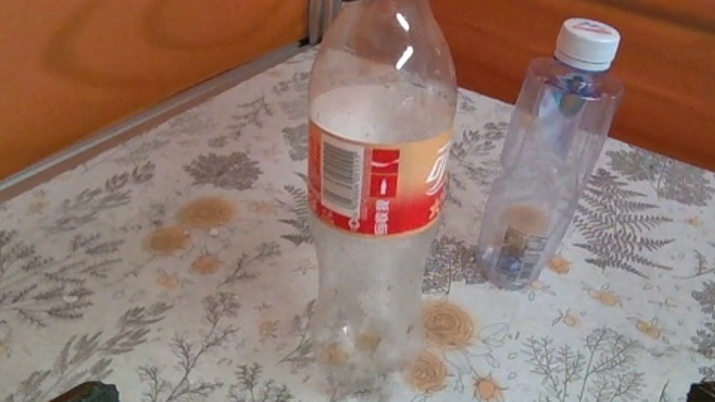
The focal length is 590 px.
Prompt: Is the plain bottle at pixel (547, 160) lost if only the right half of the frame is kept?
Response: no

Prompt: In normalised coordinates running from -1 at the right edge to +1 at the left edge, is the plain bottle at pixel (547, 160)'s horizontal coordinate negative or positive?
Response: negative

Prompt: Pulled directly away from the camera, would the labelled bottle at pixel (379, 153) lead the way ahead of the plain bottle at pixel (547, 160)?
Response: no

